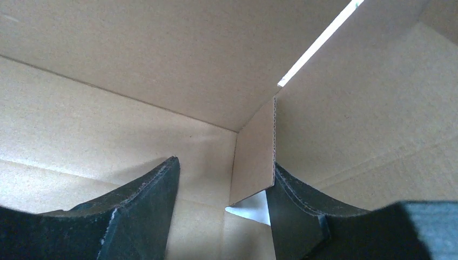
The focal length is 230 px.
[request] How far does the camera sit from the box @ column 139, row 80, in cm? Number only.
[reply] 15.3
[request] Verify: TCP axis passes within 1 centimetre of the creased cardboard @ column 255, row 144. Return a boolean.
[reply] False
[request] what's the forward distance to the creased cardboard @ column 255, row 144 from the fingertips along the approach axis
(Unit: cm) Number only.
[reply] 1.2
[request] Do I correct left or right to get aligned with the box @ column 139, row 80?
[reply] left
